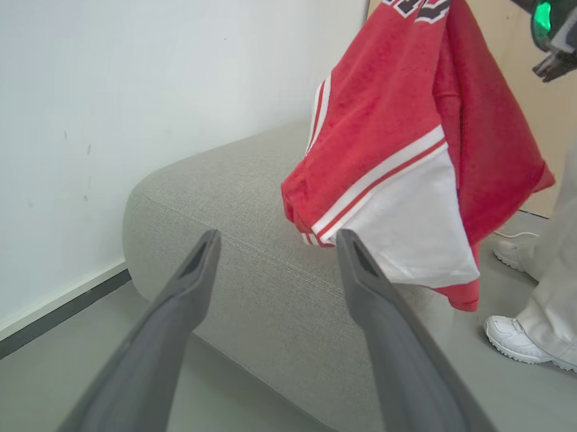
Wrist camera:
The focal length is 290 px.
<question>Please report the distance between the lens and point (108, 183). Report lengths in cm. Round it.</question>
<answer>Somewhere near 60 cm.</answer>
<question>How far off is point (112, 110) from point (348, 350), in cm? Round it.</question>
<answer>60 cm</answer>
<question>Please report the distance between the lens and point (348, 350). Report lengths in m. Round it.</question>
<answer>0.34 m from the camera.</answer>
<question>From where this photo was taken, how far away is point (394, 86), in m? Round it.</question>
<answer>About 0.22 m.</answer>
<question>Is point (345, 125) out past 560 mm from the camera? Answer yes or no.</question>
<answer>No</answer>
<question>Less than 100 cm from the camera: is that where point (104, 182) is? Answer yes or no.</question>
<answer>Yes</answer>
